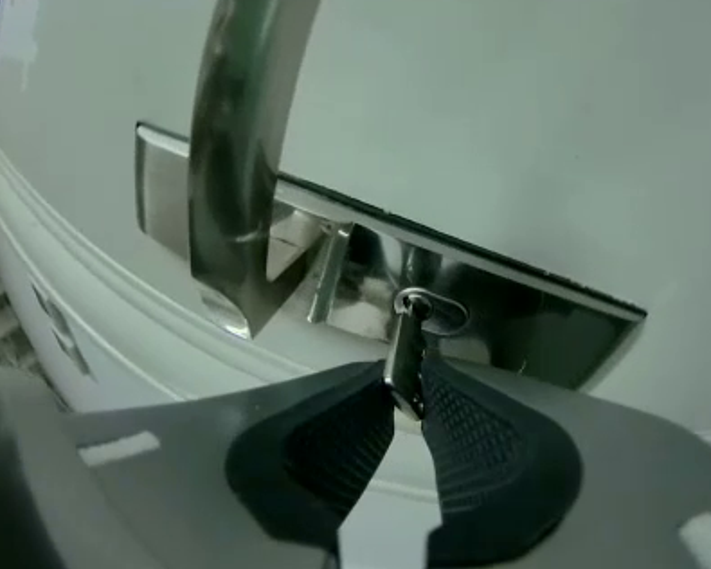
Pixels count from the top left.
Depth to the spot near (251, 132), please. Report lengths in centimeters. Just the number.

6.3

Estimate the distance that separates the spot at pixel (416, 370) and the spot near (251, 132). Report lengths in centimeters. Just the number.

10.4

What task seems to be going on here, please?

Putting a key in or taking it out of a lock.

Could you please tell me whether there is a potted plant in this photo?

No, there is no potted plant to be seen.

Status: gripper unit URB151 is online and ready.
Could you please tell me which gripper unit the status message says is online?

The status message says that unit URB151 is online.

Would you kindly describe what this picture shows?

A gripper with dark, textured fingers holds a metal key at the keyhole of a shiny metal plate with a curved handle, mounted on a pale surface.

